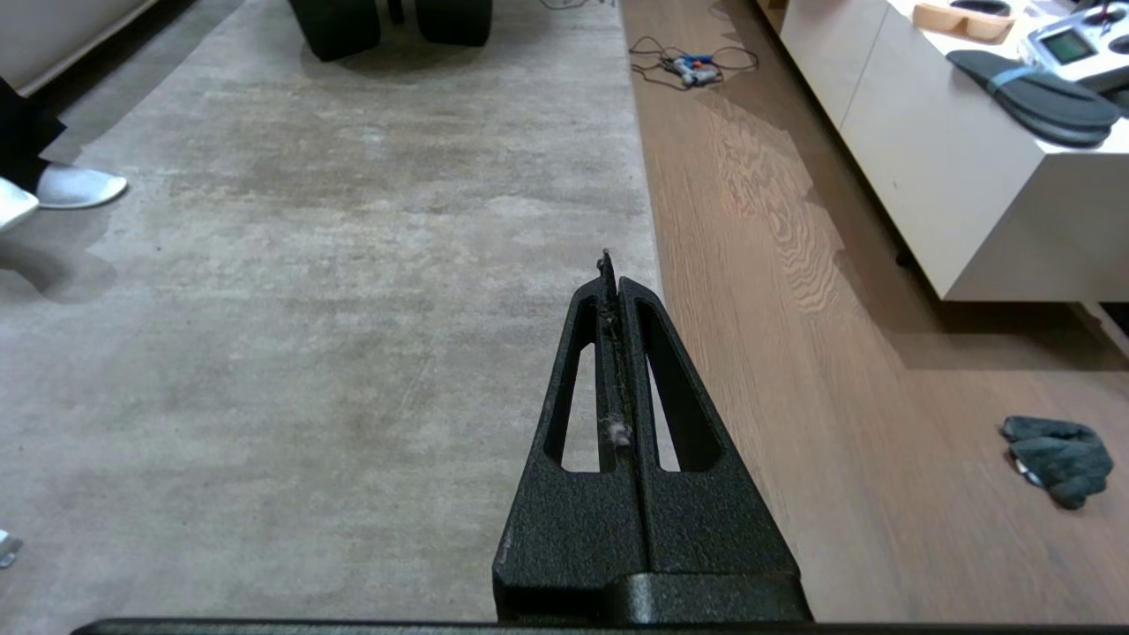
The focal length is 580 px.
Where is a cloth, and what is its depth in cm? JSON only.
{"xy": [1057, 459], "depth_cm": 86.8}
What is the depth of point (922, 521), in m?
0.846
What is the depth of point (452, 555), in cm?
79.8
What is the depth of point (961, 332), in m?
1.106
